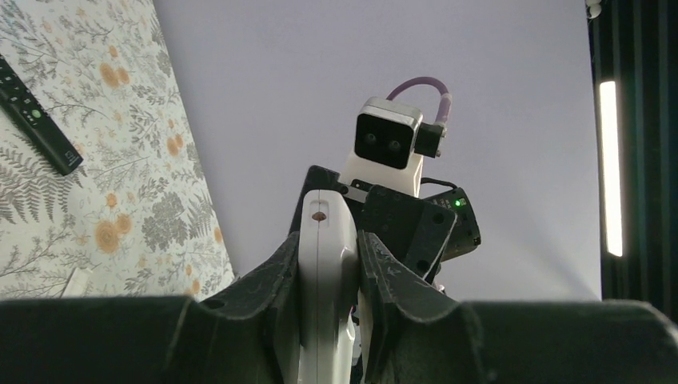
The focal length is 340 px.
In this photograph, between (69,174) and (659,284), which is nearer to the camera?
(69,174)

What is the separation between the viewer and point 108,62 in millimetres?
550

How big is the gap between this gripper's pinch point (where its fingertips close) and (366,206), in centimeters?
9.5

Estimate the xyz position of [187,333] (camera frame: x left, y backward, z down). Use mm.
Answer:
(17, -37, 15)

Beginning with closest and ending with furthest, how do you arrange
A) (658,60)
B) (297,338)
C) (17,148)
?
(297,338) < (17,148) < (658,60)

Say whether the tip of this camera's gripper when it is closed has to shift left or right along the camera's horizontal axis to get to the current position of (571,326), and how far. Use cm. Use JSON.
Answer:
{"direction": "right", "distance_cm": 2.4}

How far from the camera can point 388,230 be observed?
235 mm

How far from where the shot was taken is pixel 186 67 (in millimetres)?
805

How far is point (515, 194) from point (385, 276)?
87.0 centimetres

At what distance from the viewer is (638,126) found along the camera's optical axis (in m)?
2.025

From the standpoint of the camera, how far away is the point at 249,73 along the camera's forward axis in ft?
2.650

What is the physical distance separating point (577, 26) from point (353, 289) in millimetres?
937

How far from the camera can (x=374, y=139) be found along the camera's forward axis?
0.250m

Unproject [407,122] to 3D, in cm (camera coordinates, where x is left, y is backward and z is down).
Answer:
(-4.6, -23.6, -5.0)

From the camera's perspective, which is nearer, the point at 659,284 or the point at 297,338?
the point at 297,338

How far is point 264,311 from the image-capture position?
0.065m

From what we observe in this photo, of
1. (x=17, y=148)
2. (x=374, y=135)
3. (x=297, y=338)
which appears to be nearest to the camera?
(x=297, y=338)

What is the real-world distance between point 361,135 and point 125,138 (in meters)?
0.476

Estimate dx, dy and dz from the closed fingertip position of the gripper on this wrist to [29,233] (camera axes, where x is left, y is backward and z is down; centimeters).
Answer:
(32.6, -20.9, 2.1)

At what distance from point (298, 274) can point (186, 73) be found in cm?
84.7

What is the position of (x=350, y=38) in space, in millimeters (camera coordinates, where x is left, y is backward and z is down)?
(-23, -790, -363)

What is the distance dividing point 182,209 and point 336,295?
658mm

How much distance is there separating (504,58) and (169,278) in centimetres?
83.9

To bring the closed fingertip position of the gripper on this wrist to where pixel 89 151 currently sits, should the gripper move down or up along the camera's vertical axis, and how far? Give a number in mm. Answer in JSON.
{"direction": "up", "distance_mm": 79}

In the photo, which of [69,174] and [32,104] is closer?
[32,104]

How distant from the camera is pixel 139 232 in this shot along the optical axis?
540mm

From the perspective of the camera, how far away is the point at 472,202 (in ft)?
2.813
